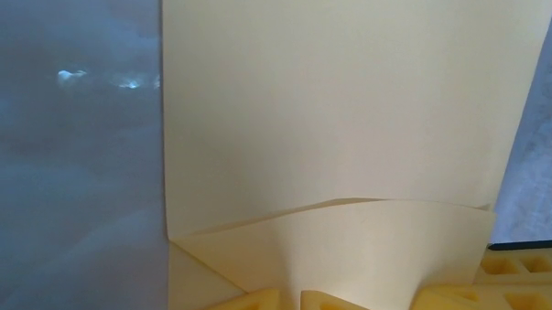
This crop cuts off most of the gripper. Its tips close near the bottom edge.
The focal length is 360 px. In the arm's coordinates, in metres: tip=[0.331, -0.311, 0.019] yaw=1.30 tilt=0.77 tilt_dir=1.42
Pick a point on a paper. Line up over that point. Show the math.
Paper: pixel (364, 253)
Where the gripper would land: (283, 301)
Offset right in the image ~ 0.033 m
Offset up in the image ~ 0.001 m
Image right, in the arm's axes = (cos(yaw), sin(yaw)) = (cos(1.30), sin(1.30)) = (0.267, 0.964)
Image up, in the arm's axes = (-sin(yaw), cos(yaw)) = (-0.964, 0.267)
Move = offset right * image right + offset up * image up = 0.033 * (0.267, 0.964) + 0.001 * (-0.964, 0.267) = (0.008, 0.032) m
Target = tip + move = (0.331, -0.311) + (0.008, 0.032) = (0.339, -0.279) m
Distance to move = sqrt(0.008**2 + 0.032**2) = 0.033 m
Lined up before the move (within 0.02 m)? 0.033 >= 0.02, so no
